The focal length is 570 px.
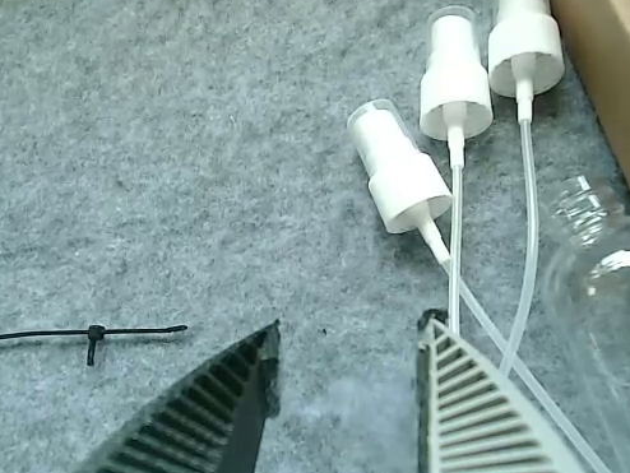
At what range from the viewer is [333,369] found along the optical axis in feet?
0.602

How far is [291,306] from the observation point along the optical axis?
0.634 ft

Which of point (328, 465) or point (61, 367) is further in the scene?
point (61, 367)

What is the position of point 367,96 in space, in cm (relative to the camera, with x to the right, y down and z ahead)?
(1.9, -5.1, 21.4)

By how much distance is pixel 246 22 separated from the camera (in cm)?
23.6

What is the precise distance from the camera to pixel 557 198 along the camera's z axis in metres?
0.187

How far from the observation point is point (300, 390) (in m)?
0.183

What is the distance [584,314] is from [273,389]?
0.329 ft

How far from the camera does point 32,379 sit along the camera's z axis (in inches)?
8.05

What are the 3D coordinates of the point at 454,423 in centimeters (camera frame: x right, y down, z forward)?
(2.4, 3.2, 9.9)

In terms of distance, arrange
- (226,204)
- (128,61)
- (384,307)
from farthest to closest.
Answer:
(128,61) > (226,204) > (384,307)

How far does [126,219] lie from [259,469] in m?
0.104

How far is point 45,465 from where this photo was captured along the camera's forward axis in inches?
7.59

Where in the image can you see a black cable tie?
(96, 333)

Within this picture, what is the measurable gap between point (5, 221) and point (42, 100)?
0.056 m

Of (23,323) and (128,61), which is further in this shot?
(128,61)

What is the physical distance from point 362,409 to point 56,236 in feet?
0.444

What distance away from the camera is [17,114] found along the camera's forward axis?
247 mm
